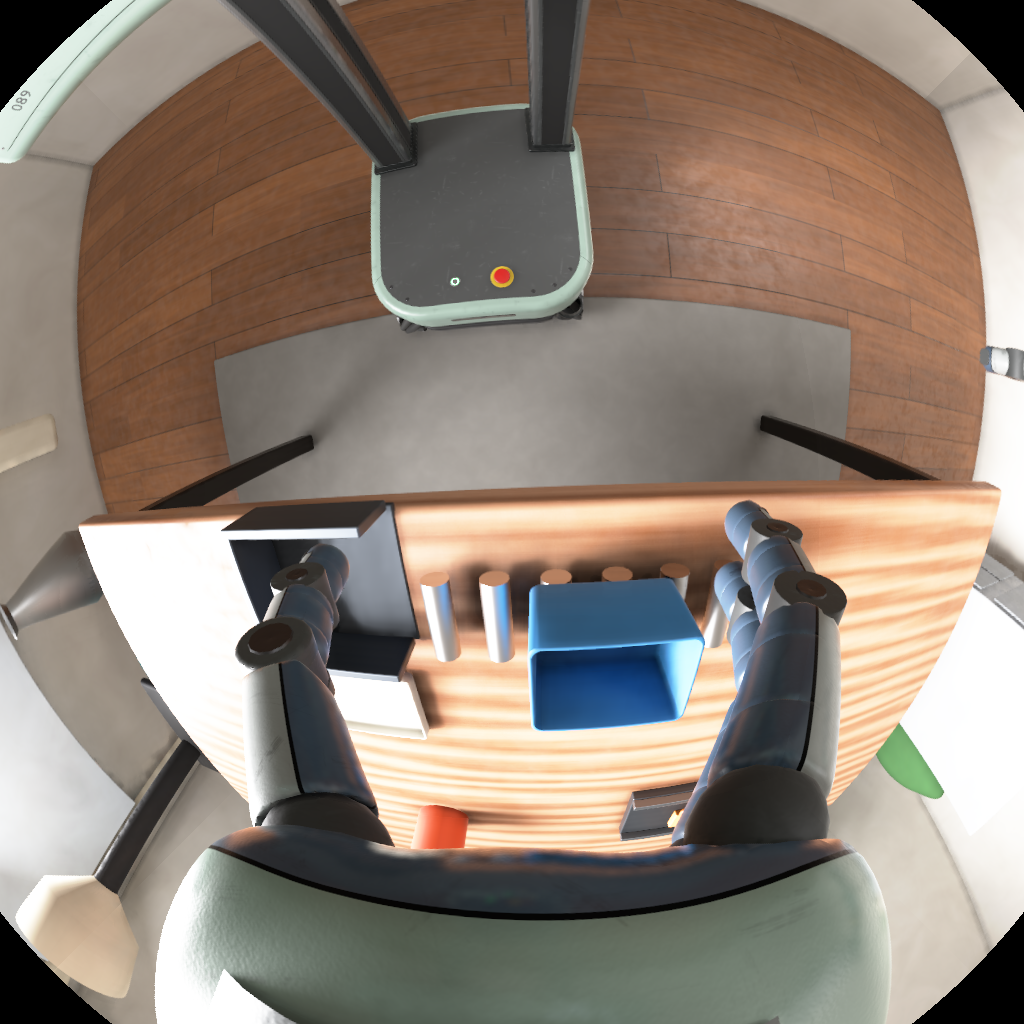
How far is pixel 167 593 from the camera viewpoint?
405mm

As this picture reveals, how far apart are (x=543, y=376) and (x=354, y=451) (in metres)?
0.607

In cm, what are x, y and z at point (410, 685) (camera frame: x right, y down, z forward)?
(-11.2, 19.2, 39.5)

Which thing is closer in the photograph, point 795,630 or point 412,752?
point 795,630

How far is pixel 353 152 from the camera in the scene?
779mm

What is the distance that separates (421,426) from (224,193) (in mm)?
1228

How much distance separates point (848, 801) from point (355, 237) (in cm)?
341.3

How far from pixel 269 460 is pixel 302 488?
11.62 inches

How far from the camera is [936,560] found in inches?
12.60

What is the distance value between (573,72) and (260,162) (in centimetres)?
118.0

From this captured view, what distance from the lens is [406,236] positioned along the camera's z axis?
2.220 feet

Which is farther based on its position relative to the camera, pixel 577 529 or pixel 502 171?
pixel 502 171

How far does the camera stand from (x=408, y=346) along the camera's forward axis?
1.005 metres

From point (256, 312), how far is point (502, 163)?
90.6 centimetres

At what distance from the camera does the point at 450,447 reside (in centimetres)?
110.8

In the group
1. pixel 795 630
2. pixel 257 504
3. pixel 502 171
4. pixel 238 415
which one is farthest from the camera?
pixel 238 415

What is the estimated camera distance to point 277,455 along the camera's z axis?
3.063 feet

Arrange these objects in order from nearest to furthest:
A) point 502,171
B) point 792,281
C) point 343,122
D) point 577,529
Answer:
point 577,529, point 343,122, point 502,171, point 792,281

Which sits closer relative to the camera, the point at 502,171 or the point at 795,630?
the point at 795,630

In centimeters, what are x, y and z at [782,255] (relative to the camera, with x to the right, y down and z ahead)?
(84.1, -79.7, 82.6)

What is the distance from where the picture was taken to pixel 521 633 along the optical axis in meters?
0.376

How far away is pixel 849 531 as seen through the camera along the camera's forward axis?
315 millimetres

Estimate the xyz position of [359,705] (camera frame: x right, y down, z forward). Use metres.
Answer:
(-0.196, 0.249, 0.435)
